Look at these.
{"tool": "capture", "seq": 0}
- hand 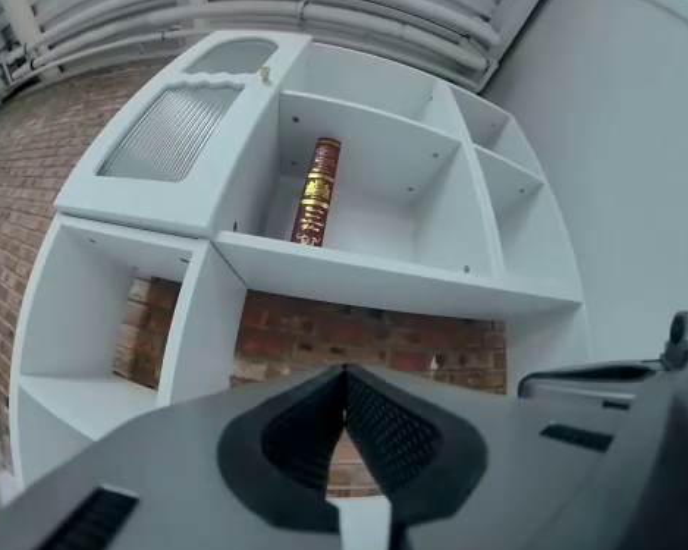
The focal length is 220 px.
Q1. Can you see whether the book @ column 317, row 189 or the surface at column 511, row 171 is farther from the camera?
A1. the surface at column 511, row 171

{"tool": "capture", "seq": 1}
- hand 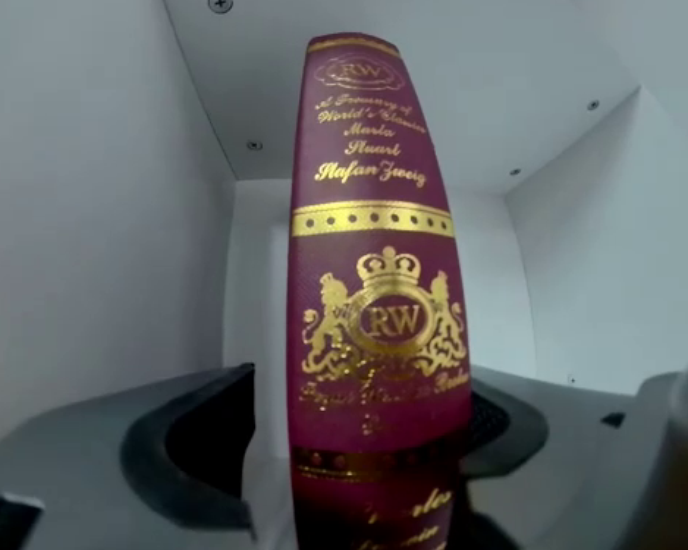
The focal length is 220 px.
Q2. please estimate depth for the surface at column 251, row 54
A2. 0.093m

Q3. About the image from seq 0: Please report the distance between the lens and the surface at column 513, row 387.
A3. 0.490m

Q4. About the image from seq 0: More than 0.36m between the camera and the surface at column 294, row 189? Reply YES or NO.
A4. YES

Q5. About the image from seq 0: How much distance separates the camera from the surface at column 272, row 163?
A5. 0.421m

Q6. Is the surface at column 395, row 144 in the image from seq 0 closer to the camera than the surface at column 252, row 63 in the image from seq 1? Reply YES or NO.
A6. NO

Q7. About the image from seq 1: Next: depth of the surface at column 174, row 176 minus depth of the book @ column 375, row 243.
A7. 0.056m

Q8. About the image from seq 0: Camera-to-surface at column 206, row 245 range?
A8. 0.219m

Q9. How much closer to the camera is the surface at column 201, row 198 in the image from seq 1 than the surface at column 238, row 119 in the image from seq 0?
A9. 0.109m

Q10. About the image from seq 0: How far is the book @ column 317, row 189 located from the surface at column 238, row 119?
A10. 0.168m

